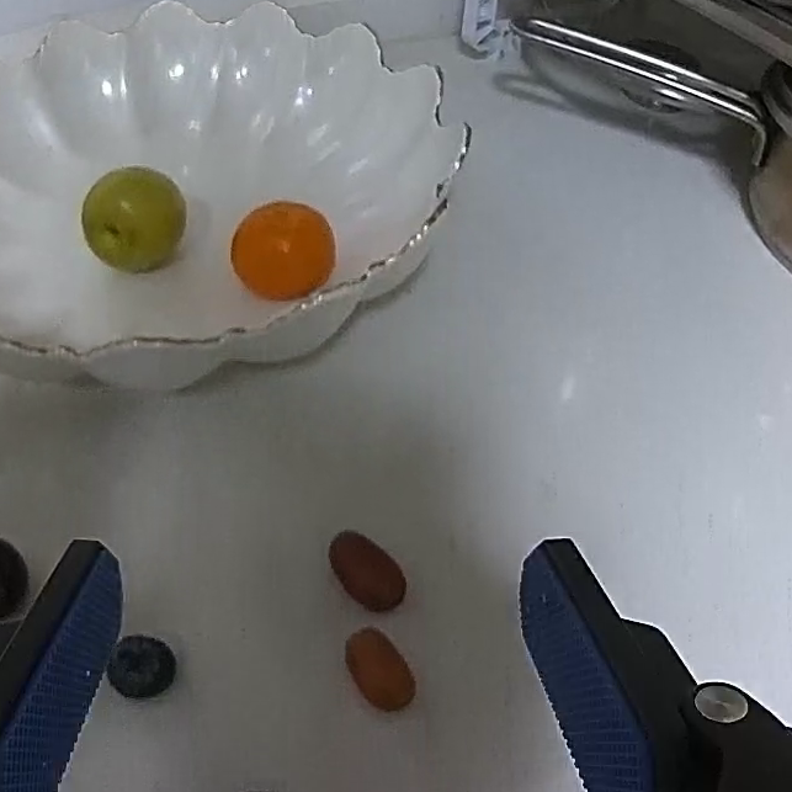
Prompt: If the camera stays put, does the green fruit at pixel (134,207) need to go right or left to end up horizontally centred?
Response: right

Prompt: Along the horizontal axis of the image, is the green fruit at pixel (134,207) left or right of the orange at pixel (285,246)?
Response: left

Prompt: I'm curious, is the green fruit at pixel (134,207) narrower than 6.9 cm? (Y/N)
Response: Y

